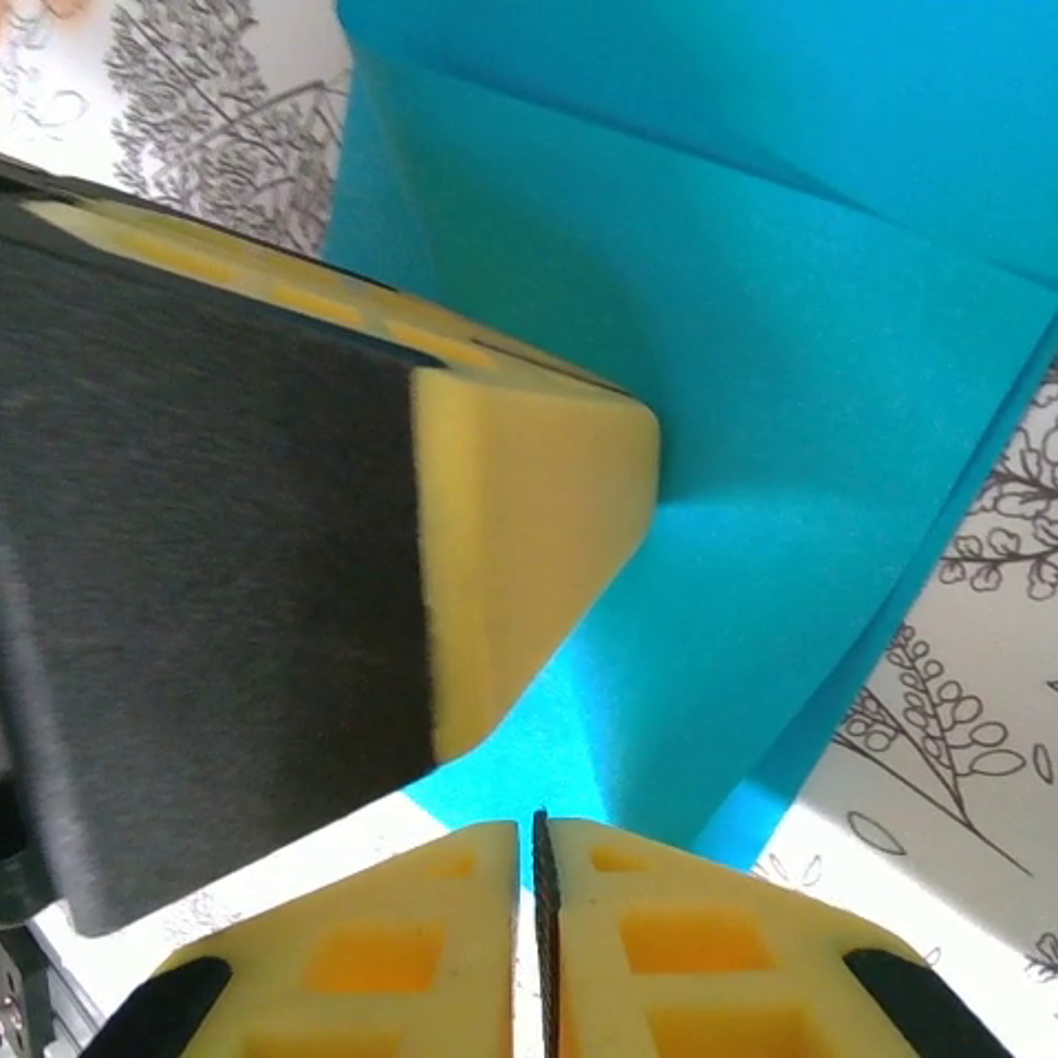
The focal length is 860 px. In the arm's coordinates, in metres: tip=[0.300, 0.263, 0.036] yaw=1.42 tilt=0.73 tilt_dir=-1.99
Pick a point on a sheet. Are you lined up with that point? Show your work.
Sheet: pixel (847, 375)
Going straight down, the gripper lands at: (650, 767)
Error right in the image ≈ 0.022 m
Error up in the image ≈ 0.051 m
Image right, in the arm's axes = (cos(yaw), sin(yaw)) = (cos(1.42), sin(1.42)) = (0.150, 0.989)
Image up, in the arm's axes = (-sin(yaw), cos(yaw)) = (-0.989, 0.150)
Move = error right × image right + error up × image up = 0.022 × (0.150, 0.989) + 0.051 × (-0.989, 0.150) = (-0.047, 0.029) m
New position = tip + move = (0.300, 0.263) + (-0.047, 0.029) = (0.253, 0.292) m
Length of the move = √((-0.047)² + 0.029²) = 0.055 m
Lined up (within 0.02 m)? 0.055 ≥ 0.02, so no
